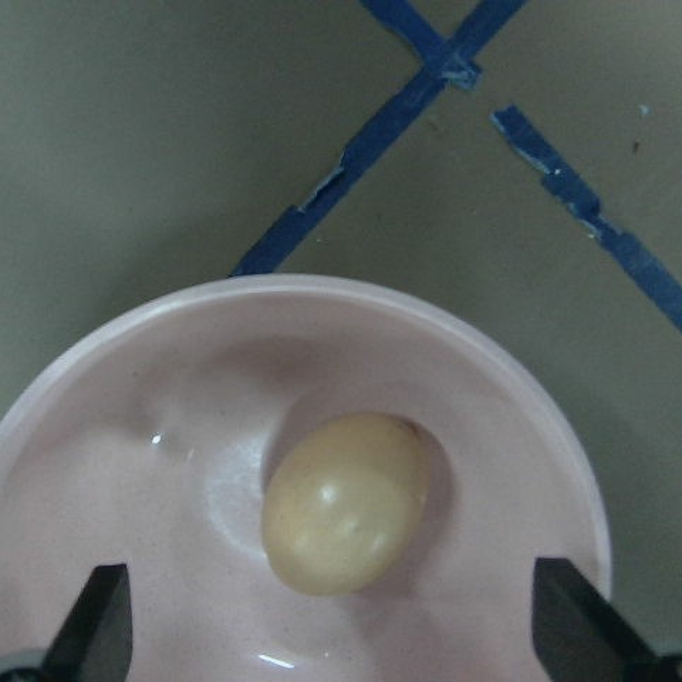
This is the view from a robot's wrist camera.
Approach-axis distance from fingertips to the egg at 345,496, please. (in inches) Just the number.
0.9
